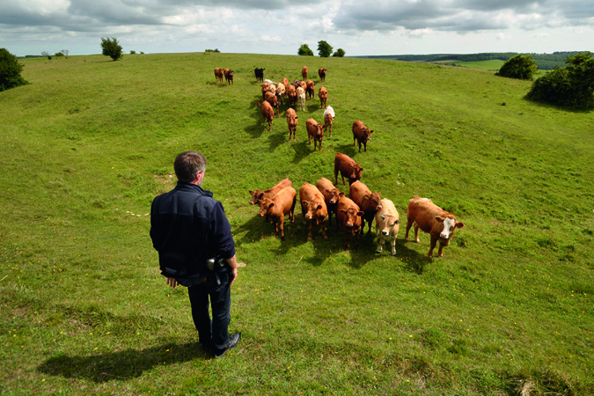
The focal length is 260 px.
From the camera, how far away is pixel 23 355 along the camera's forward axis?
13.1 feet

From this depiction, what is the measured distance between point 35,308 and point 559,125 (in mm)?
35222

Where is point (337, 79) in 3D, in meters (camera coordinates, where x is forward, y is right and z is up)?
(31.69, 4.98, 14.55)

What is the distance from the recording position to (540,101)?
2861 centimetres

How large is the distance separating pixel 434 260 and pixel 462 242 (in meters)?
2.18

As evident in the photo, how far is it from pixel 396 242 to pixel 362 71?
112 feet

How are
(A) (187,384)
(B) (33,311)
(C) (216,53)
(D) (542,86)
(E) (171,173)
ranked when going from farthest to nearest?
(C) (216,53) → (D) (542,86) → (E) (171,173) → (B) (33,311) → (A) (187,384)

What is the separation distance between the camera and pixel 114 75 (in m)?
35.4

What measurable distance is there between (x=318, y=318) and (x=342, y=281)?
7.95 feet

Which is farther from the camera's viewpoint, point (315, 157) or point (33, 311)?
point (315, 157)

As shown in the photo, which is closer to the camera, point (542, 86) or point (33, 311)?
point (33, 311)

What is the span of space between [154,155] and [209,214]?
17805mm

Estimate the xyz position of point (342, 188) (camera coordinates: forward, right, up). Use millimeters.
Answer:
(14414, 2559, 517)

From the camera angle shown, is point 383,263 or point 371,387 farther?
point 383,263

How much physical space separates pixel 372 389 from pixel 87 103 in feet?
113

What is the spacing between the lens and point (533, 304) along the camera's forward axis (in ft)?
24.8

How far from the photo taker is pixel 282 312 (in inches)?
244

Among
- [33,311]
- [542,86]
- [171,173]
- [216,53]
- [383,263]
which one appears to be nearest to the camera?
[33,311]

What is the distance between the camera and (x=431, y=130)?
66.7 ft

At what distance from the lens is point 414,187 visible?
14539mm

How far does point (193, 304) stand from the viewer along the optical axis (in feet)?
13.3

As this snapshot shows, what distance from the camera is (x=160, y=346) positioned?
4719mm

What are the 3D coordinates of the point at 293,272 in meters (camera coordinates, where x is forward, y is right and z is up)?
(8.77, -0.12, -2.53)
